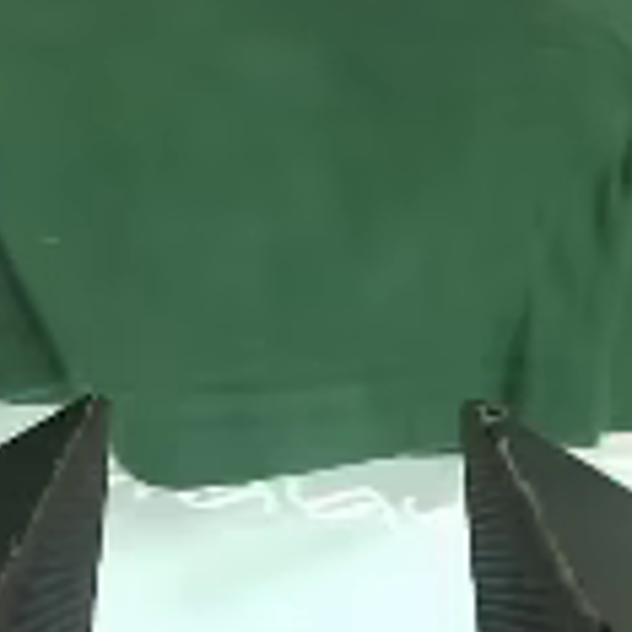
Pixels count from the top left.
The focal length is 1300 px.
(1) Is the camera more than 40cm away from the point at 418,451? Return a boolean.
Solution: false
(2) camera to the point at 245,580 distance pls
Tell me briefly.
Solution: Measured from the camera, the point at 245,580 is 31.8cm away.
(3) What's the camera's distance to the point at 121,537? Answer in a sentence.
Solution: The picture puts the point at 121,537 at a depth of 30.2cm.
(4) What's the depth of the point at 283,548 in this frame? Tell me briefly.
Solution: The point at 283,548 lies at roughly 32.3cm from the camera.
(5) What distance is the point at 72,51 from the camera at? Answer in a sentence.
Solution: The distance between the lens and the point at 72,51 is 27.8cm.
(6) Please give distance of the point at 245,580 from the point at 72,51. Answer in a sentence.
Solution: As the crow flies, the point at 245,580 to the point at 72,51 is 13.3cm.
